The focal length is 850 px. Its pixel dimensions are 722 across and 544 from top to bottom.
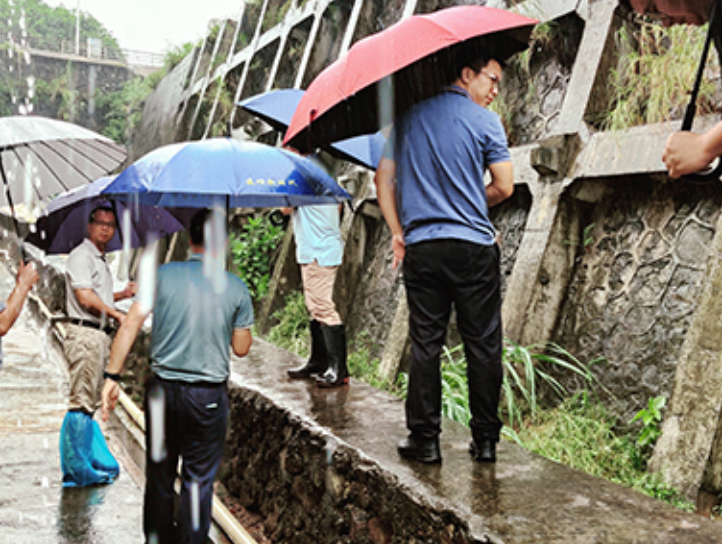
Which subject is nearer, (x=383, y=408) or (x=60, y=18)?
(x=383, y=408)

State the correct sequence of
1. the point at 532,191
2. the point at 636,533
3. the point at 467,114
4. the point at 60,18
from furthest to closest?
the point at 60,18, the point at 532,191, the point at 467,114, the point at 636,533

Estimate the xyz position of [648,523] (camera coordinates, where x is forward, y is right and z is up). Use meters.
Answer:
(2.67, 0.90, -0.78)

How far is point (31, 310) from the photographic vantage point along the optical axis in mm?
14867

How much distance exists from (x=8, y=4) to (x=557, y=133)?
5546cm

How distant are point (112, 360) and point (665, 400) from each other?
9.24ft

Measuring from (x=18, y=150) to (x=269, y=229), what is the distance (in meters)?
4.68

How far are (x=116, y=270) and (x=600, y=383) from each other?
15435 mm

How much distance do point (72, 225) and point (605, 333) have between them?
3.71 metres

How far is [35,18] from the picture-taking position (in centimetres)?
5293

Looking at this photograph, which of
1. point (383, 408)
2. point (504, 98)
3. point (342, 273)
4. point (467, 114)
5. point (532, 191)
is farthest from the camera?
point (342, 273)

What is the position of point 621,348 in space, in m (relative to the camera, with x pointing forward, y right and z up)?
(4.81, 1.47, -0.43)

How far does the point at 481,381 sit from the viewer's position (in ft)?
10.7

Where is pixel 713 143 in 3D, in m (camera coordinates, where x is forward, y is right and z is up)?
(1.79, 0.75, 0.27)

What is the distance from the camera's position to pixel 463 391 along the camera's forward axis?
5.33m

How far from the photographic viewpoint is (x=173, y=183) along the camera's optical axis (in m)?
4.36

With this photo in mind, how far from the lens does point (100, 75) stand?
41361 mm

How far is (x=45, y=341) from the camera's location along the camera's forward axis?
41.9ft

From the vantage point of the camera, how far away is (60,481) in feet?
21.1

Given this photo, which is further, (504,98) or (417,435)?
(504,98)

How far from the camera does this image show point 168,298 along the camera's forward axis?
13.8 ft

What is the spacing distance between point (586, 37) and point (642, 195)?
1.24 m

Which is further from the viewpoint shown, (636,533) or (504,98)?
(504,98)
